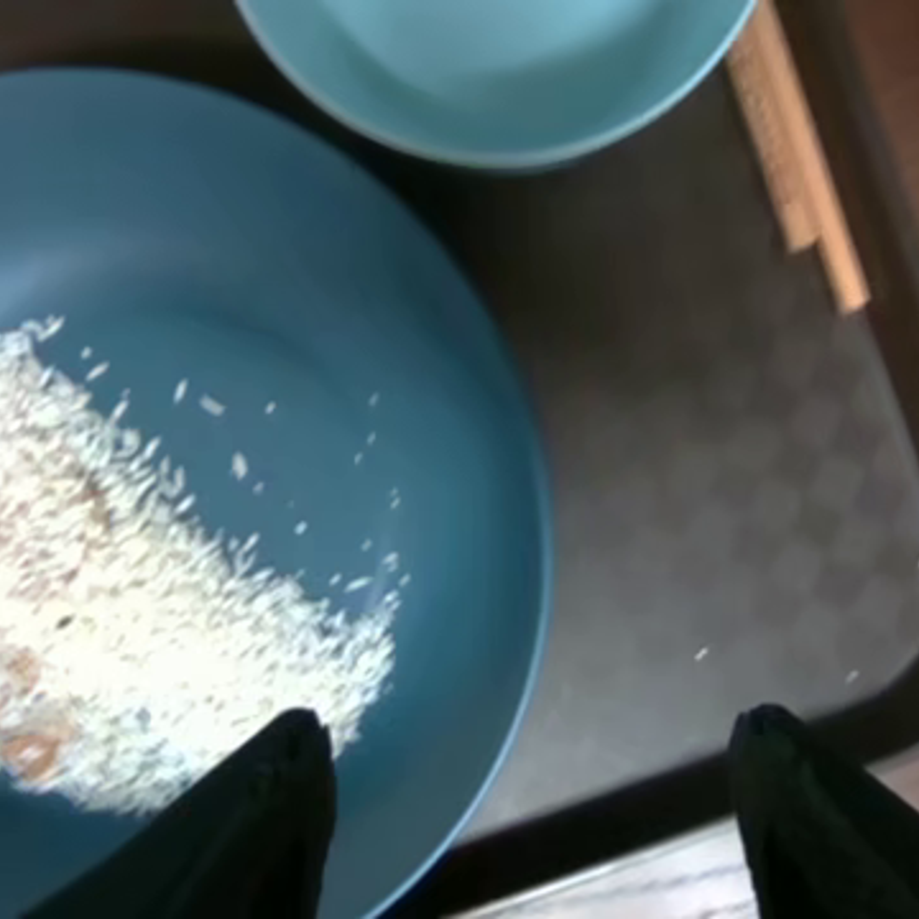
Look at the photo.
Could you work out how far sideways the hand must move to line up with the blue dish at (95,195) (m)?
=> It's 0.101 metres left.
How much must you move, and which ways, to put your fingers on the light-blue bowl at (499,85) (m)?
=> Roughly 0.006 metres left, 0.065 metres up and 0.164 metres forward.
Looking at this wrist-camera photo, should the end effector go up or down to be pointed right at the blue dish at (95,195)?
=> Shift up.
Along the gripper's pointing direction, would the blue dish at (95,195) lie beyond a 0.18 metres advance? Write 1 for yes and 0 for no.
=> 0
